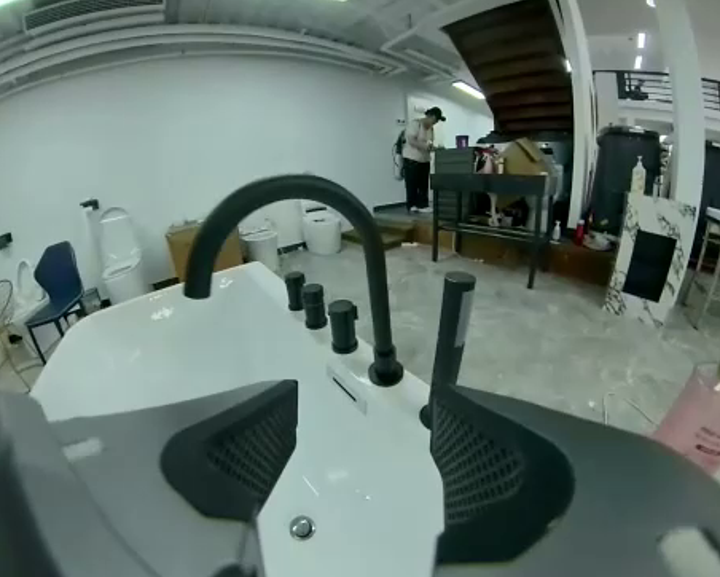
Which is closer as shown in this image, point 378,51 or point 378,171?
point 378,51

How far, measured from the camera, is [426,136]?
290.5 cm

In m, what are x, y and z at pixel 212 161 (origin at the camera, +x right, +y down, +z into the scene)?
(-1.659, -1.382, 2.235)

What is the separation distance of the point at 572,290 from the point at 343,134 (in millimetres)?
3350

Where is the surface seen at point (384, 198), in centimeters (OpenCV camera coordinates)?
(41.7, -152.4, 388.4)

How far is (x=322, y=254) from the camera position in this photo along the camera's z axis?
2.96 m

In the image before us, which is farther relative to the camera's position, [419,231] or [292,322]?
[419,231]

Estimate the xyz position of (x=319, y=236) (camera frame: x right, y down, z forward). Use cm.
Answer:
(-49.4, -62.4, 284.2)

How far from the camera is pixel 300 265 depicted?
269.5 centimetres

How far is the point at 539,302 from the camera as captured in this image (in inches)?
58.90

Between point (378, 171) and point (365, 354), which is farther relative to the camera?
point (378, 171)

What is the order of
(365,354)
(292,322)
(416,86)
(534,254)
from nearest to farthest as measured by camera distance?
(365,354) < (292,322) < (534,254) < (416,86)

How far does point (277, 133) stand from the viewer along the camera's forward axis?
8.351ft

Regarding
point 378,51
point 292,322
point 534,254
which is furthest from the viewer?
point 378,51

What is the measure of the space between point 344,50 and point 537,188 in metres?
2.82

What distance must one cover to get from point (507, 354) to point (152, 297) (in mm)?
1597

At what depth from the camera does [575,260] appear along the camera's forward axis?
1635 millimetres

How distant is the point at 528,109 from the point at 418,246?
2870 millimetres

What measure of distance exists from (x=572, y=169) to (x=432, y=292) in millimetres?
2341

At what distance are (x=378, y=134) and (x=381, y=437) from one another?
4.10 meters

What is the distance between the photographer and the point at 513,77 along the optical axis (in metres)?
2.24

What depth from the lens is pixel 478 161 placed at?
2197 millimetres

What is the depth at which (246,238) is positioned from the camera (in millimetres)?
2365
